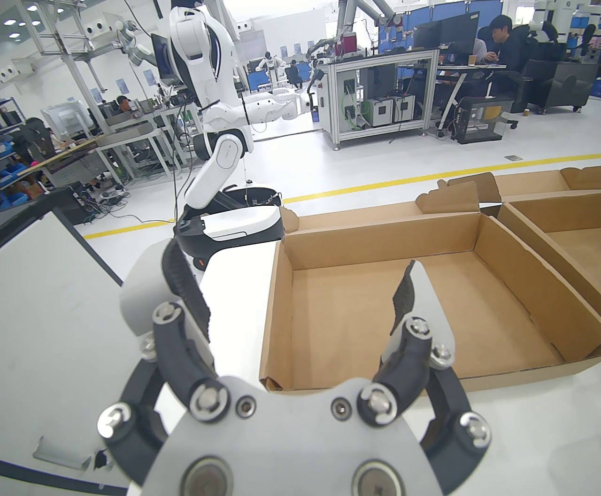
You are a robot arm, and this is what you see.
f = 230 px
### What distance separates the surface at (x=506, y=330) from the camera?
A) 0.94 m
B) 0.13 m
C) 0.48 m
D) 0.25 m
D)

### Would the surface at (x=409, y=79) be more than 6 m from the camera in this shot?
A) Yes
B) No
B)

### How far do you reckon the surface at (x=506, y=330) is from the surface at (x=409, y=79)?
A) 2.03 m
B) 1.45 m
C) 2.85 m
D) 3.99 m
D)

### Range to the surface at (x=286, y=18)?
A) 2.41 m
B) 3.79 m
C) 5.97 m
B)

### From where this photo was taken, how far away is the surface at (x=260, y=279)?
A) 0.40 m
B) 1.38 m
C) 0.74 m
A)

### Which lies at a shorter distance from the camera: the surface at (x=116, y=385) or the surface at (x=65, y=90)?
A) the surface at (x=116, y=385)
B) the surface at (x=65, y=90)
A)

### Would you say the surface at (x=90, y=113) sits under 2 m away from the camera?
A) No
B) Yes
A)

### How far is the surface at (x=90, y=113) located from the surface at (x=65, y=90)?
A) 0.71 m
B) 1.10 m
B)

